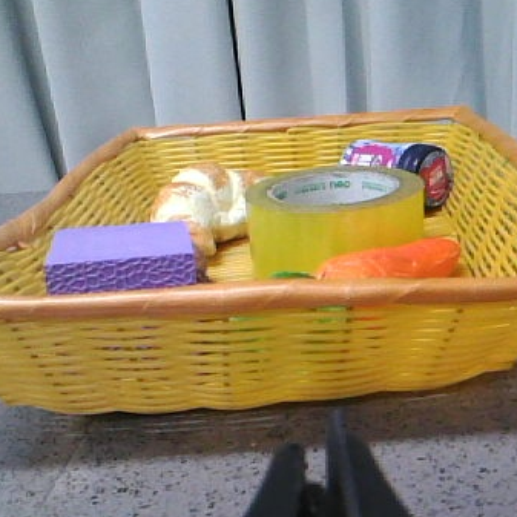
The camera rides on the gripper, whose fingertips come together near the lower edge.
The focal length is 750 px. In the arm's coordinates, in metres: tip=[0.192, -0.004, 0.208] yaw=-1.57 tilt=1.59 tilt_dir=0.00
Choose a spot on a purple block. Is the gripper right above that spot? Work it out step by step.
Purple block: at (121, 258)
Going straight down, the gripper lands: below the picture
Gap right in the picture ≈ -0.083 m
Gap up in the picture ≈ 0.195 m
Picture right, in the arm's axes = (cos(yaw), sin(yaw)) = (cos(-1.57), sin(-1.57)) = (0.001, -1.000)
Picture up, in the arm's axes = (-sin(yaw), cos(yaw)) = (1.000, 0.001)
Move = gap right · picture right + gap up · picture up = -0.083 · (0.001, -1.000) + 0.195 · (1.000, 0.001) = (0.195, 0.083) m
New position = tip + move = (0.192, -0.004) + (0.195, 0.083) = (0.387, 0.079) m
Distance to move = √(0.195² + 0.083²) = 0.212 m
Lined up (within 0.02 m)? 0.212 ≥ 0.02, so no
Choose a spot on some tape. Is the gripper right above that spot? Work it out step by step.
Tape: at (336, 220)
Going straight down, the gripper lands: below the picture
Gap right in the picture ≈ 0.006 m
Gap up in the picture ≈ 0.306 m
Picture right, in the arm's axes = (cos(yaw), sin(yaw)) = (cos(-1.57), sin(-1.57)) = (0.001, -1.000)
Picture up, in the arm's axes = (-sin(yaw), cos(yaw)) = (1.000, 0.001)
Move = gap right · picture right + gap up · picture up = 0.006 · (0.001, -1.000) + 0.306 · (1.000, 0.001) = (0.306, -0.006) m
New position = tip + move = (0.192, -0.004) + (0.306, -0.006) = (0.498, -0.010) m
Distance to move = √(0.306² + (-0.006)²) = 0.306 m
Lined up (within 0.02 m)? 0.306 ≥ 0.02, so no
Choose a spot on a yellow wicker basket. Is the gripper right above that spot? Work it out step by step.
Yellow wicker basket: at (253, 342)
Going straight down, the gripper lands: below the picture
Gap right in the picture ≈ -0.030 m
Gap up in the picture ≈ 0.158 m
Picture right, in the arm's axes = (cos(yaw), sin(yaw)) = (cos(-1.57), sin(-1.57)) = (0.001, -1.000)
Picture up, in the arm's axes = (-sin(yaw), cos(yaw)) = (1.000, 0.001)
Move = gap right · picture right + gap up · picture up = -0.030 · (0.001, -1.000) + 0.158 · (1.000, 0.001) = (0.158, 0.030) m
New position = tip + move = (0.192, -0.004) + (0.158, 0.030) = (0.350, 0.026) m
Distance to move = √(0.158² + 0.030²) = 0.161 m
Lined up (within 0.02 m)? 0.161 ≥ 0.02, so no
